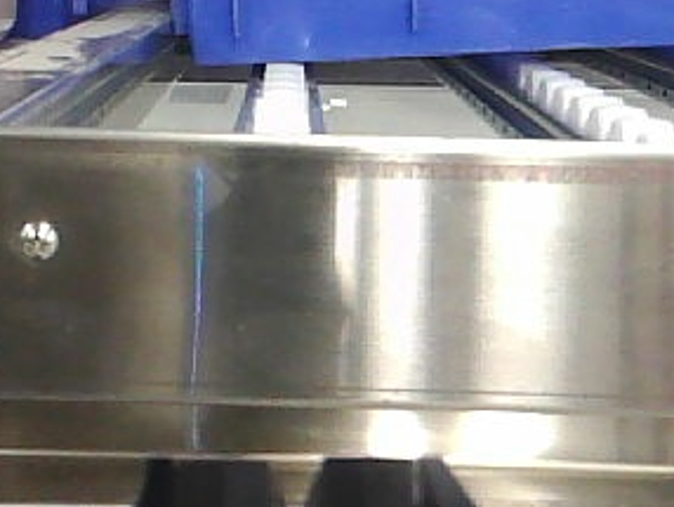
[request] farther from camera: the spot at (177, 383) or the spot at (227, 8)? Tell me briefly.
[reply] The spot at (227, 8), I'd say.
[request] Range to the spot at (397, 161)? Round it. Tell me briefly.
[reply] It's roughly 27 centimeters from the lens.
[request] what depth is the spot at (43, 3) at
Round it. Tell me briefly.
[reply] Around 73 centimeters.
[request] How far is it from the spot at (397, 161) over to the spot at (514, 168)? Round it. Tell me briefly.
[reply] About 3 centimeters.
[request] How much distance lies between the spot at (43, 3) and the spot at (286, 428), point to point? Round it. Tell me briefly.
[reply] ~53 centimeters
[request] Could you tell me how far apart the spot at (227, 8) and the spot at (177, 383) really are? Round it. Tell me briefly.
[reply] Roughly 40 centimeters.
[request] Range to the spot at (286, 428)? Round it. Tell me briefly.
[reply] Its depth is about 28 centimeters.
